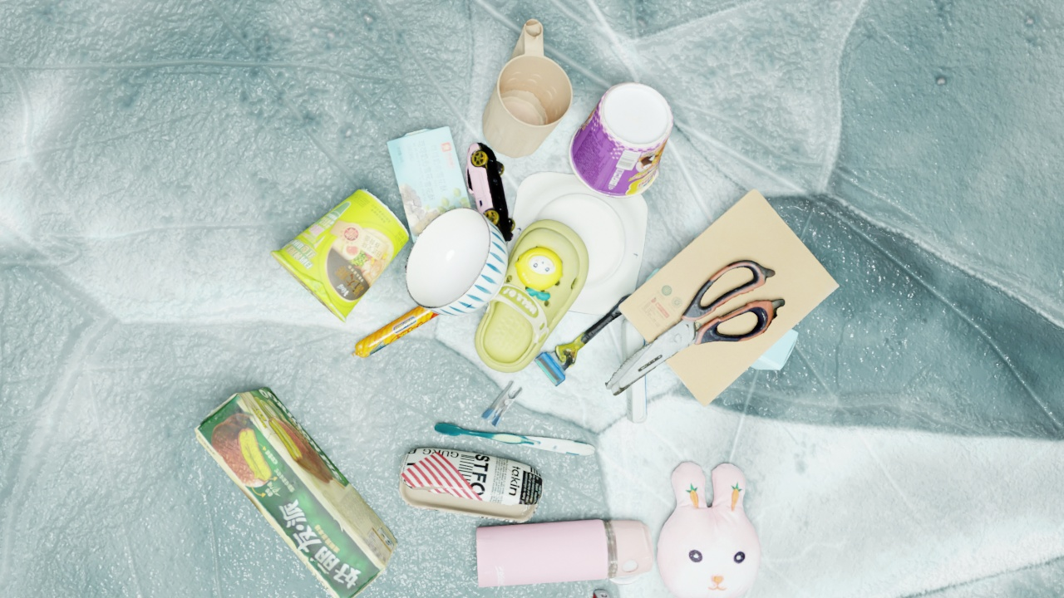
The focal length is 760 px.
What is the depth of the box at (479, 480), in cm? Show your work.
Edges: (400, 472), (542, 493)
Physical span ≈ 16.4 cm
Span in the image = √((542 − 400)² + (493 − 472)²) = 144 px
Depth = focal length × physical span ÷ span in the image = 760 × 16.4 ÷ 144 = 86.6 cm
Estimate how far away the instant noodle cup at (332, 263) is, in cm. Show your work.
Edges: (384, 204), (305, 288)
Physical span ≈ 12.8 cm
Span in the image = √((384 − 305)² + (288 − 204)²) = 115 px
Depth = focal length × physical span ÷ span in the image = 760 × 12.8 ÷ 115 = 84.6 cm
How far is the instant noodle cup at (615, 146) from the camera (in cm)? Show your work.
Edges: (640, 83), (603, 194)
Physical span ≈ 13.4 cm
Span in the image = √((640 − 603)² + (194 − 83)²) = 117 px
Depth = focal length × physical span ÷ span in the image = 760 × 13.4 ÷ 117 = 87.0 cm
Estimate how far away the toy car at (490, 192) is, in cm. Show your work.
Edges: (487, 145), (505, 240)
Physical span ≈ 11.2 cm
Span in the image = √((505 − 487)² + (240 − 145)²) = 97 px
Depth = focal length × physical span ÷ span in the image = 760 × 11.2 ÷ 97 = 87.8 cm
